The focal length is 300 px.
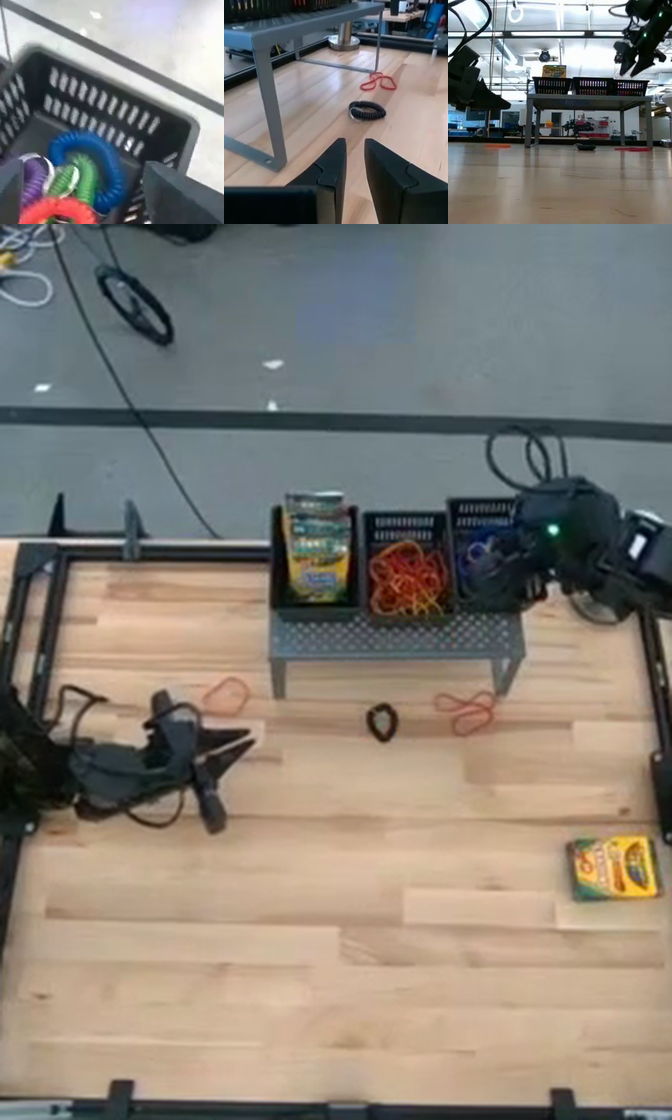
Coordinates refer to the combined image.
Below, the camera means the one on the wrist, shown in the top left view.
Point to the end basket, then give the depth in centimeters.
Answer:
[127, 123], 19.7 centimeters

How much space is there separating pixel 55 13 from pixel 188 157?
169.5 cm

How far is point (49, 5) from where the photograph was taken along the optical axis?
173.8 centimetres

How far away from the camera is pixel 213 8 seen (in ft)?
6.87

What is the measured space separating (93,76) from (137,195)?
7.8 cm

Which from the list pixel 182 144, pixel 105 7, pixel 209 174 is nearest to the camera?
pixel 182 144

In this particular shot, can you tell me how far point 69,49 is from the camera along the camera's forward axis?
1.58m

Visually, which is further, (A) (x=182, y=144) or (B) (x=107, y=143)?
(B) (x=107, y=143)

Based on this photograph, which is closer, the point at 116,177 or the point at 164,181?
the point at 164,181

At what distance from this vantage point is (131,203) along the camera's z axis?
0.19 metres

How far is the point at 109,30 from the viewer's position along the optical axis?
1.74 meters

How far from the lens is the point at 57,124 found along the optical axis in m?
0.21

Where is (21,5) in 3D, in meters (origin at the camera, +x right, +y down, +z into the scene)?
(-0.520, -0.611, 1.684)

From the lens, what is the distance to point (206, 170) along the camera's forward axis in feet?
4.56

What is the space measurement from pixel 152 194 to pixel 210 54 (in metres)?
1.84

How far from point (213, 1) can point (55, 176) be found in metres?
2.22

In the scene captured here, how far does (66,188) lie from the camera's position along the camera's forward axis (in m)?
0.17

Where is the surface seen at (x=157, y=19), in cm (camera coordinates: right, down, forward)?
(25.9, -55.5, 190.1)
